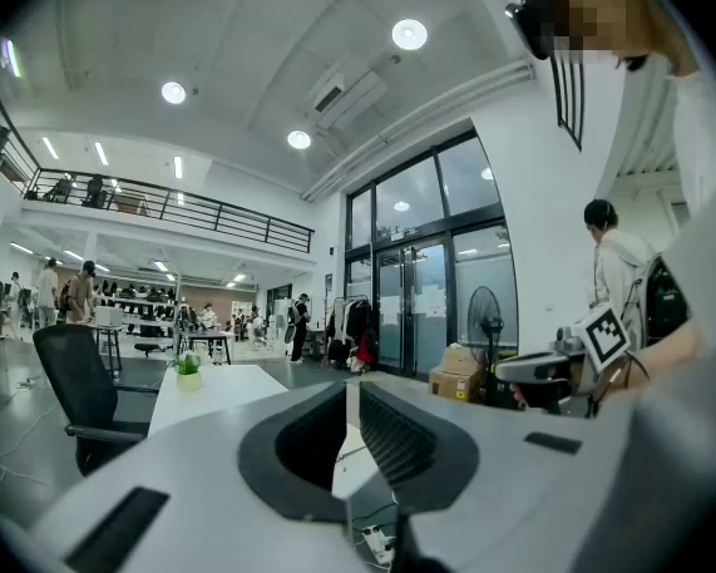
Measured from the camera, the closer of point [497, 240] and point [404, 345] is point [497, 240].
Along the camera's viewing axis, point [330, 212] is 5.2m out.
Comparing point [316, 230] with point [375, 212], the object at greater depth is point [316, 230].
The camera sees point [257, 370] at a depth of 1.1m.
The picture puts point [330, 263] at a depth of 4.8m.
